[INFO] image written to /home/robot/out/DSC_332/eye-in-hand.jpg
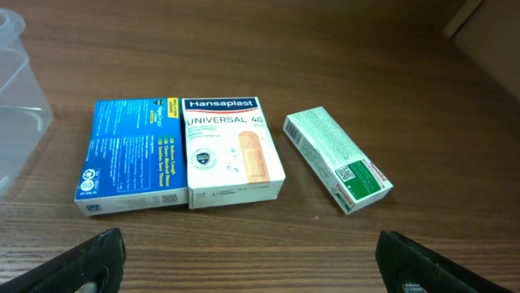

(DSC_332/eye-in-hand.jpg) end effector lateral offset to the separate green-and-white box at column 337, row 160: 77 millimetres right.
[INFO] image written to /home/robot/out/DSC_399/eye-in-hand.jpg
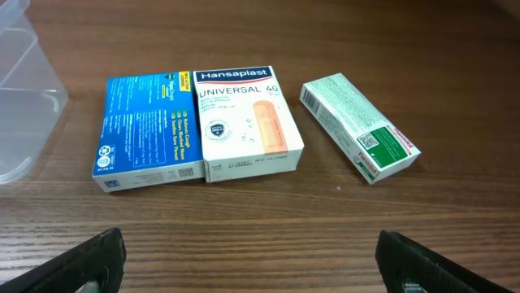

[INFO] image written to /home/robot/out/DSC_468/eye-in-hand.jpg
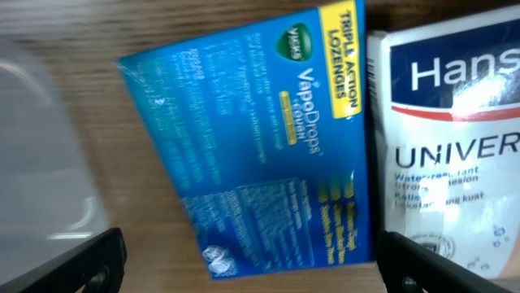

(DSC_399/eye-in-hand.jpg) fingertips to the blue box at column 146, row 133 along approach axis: 126 millimetres.
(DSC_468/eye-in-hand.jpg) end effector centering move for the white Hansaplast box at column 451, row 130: 62 millimetres right; 41 millimetres up.
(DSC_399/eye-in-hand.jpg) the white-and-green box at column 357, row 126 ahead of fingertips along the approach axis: 158 millimetres.
